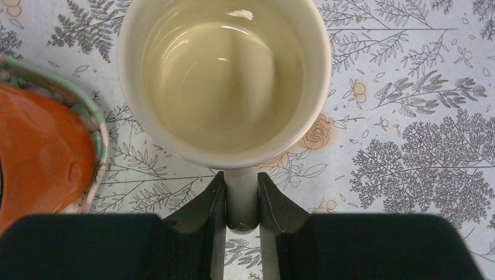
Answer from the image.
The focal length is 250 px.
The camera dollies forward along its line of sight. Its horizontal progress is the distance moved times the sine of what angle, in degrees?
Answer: 8
